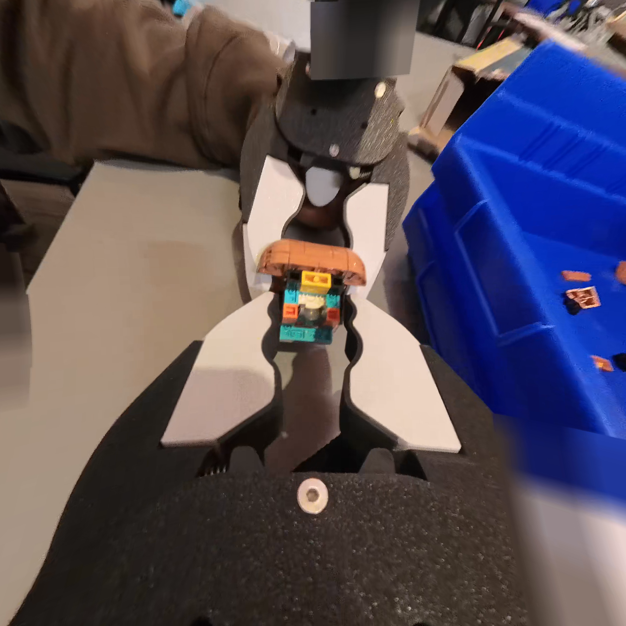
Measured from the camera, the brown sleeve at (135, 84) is 20 cm away.
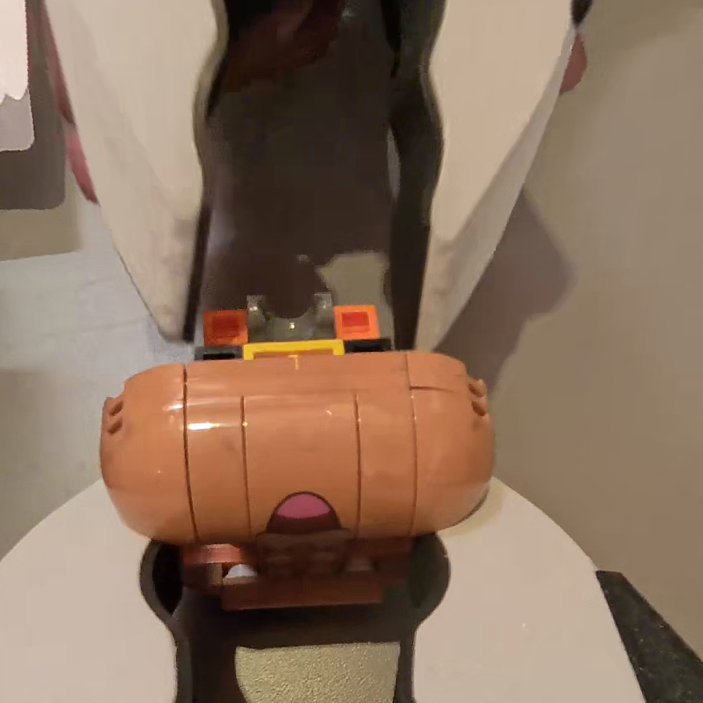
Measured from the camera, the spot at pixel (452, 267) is 12 cm away.
